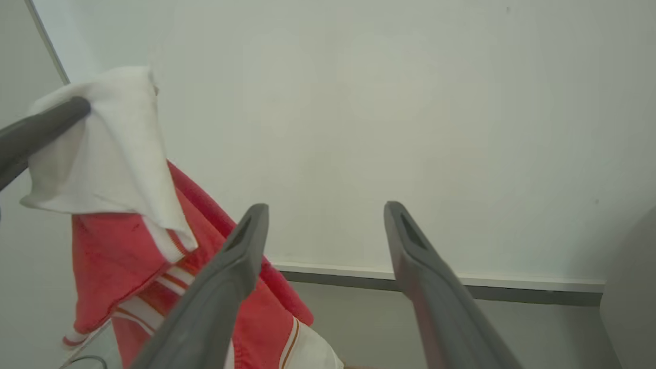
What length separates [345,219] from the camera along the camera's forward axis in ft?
2.207

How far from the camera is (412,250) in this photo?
0.095m

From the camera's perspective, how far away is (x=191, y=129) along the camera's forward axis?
700 millimetres

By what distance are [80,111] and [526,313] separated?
76.0 cm

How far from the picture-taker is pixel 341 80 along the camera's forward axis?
20.87 inches

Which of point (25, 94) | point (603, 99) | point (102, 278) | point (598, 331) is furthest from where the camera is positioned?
point (25, 94)

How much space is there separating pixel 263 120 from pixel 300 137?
90mm

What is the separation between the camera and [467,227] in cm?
58.2

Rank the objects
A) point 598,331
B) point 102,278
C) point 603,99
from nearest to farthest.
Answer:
point 102,278, point 603,99, point 598,331

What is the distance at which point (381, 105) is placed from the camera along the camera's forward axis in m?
0.528

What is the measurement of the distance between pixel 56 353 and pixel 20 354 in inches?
2.57

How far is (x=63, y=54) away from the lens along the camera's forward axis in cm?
71.2

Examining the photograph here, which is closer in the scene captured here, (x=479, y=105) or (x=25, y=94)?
(x=479, y=105)

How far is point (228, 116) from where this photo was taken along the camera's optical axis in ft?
2.124

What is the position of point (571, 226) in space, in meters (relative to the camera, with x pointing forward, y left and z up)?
(0.512, -0.448, -0.077)

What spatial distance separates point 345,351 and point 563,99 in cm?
61.0

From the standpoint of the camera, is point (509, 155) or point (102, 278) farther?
point (509, 155)

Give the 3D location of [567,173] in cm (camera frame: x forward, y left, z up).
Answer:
(47.6, -40.8, 1.8)

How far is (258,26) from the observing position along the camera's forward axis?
535 millimetres

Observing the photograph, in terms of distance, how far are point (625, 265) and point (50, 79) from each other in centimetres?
116.0

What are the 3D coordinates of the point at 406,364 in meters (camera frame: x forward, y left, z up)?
(0.557, -0.152, -0.349)

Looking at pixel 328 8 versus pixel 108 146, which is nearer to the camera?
pixel 108 146

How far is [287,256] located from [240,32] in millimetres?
546
